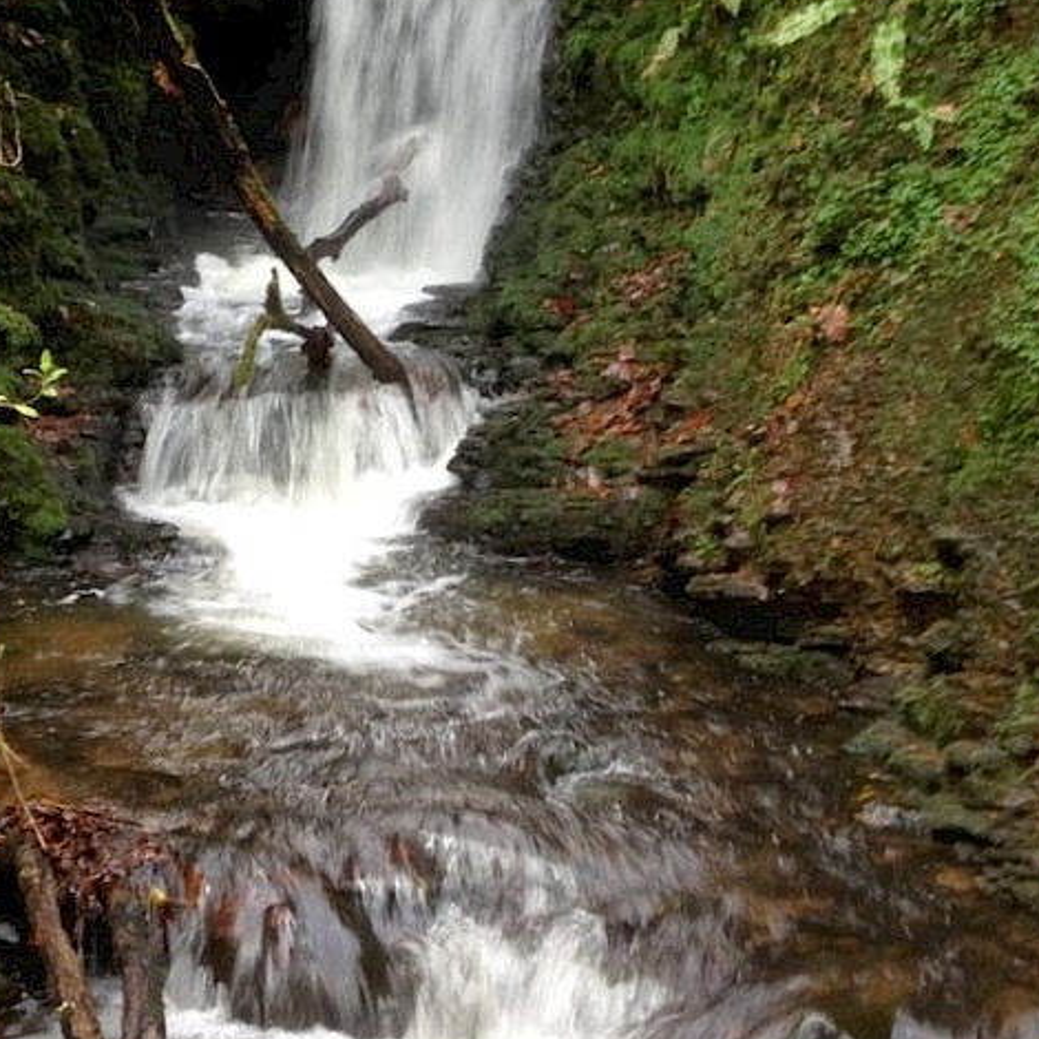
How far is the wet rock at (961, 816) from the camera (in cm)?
505.9
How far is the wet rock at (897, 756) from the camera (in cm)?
546.1
